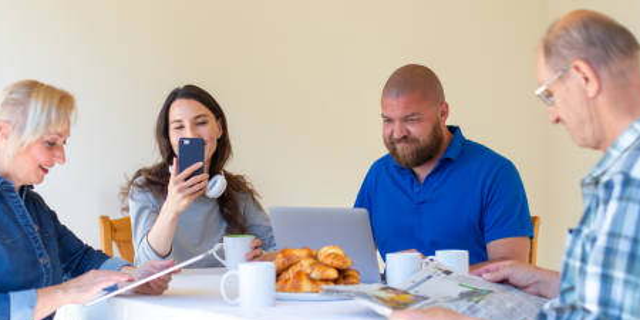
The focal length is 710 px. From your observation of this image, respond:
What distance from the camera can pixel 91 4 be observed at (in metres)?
2.89

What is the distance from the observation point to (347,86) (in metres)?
3.58

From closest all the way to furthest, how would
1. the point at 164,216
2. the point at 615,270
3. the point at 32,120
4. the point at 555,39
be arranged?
the point at 615,270 → the point at 555,39 → the point at 32,120 → the point at 164,216

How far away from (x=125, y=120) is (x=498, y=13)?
2.30 meters

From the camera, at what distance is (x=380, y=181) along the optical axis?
2.56m

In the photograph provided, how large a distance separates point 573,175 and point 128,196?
263 cm

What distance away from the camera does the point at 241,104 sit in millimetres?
3245

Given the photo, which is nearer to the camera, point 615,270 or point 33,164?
point 615,270

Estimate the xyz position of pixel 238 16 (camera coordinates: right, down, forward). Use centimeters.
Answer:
(-37, -66, 325)

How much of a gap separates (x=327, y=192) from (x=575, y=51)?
243 centimetres

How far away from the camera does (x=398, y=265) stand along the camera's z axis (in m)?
1.63

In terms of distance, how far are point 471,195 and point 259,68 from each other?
1354mm

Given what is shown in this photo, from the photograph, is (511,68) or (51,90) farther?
(511,68)

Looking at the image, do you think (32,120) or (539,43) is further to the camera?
(32,120)

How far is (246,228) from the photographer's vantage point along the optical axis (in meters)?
2.56

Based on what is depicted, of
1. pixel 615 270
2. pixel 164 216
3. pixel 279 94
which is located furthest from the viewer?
pixel 279 94

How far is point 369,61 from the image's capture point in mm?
3647

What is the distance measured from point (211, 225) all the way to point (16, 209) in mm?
954

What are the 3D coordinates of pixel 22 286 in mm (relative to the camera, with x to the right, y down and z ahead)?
(-659, 280, 1562)

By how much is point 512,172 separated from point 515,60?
197 centimetres

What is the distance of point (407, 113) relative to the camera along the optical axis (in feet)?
7.88

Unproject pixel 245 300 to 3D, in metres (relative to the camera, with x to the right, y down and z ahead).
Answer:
(-0.15, 0.28, 1.40)

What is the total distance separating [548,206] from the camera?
4252 mm
